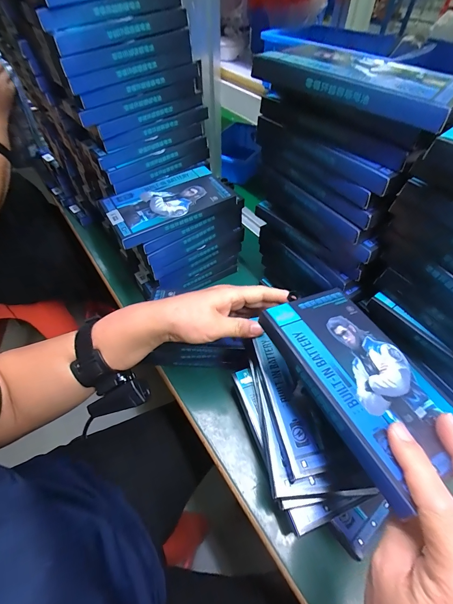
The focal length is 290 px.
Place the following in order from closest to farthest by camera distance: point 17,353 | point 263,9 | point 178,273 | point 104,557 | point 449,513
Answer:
1. point 449,513
2. point 104,557
3. point 17,353
4. point 178,273
5. point 263,9

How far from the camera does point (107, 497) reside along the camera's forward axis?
14.98 inches

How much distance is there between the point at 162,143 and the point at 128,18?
129 mm

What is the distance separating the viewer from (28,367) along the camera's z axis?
31.3 cm

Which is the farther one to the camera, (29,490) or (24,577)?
(29,490)

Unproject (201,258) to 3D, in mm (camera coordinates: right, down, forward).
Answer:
(-40, -68, 455)

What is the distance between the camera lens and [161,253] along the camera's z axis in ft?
1.307

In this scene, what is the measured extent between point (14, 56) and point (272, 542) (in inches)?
26.43

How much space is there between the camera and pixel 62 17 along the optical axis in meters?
0.292

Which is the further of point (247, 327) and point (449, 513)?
point (247, 327)

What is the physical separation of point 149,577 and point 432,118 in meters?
0.532

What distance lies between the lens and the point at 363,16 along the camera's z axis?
603mm

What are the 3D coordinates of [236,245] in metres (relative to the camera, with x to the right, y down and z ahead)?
(0.016, -0.095, 0.490)

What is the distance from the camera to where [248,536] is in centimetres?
81.2

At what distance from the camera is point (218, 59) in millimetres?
518

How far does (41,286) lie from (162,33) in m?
0.710

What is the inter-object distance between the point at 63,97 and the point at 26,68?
0.083 meters

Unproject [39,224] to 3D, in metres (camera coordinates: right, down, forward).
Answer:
(-0.496, -0.205, 0.768)

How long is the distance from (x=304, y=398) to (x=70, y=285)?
2.602 feet

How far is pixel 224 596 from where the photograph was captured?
0.433 m

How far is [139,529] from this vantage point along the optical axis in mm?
393

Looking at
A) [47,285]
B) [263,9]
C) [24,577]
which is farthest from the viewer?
[47,285]

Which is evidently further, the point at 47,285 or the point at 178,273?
the point at 47,285
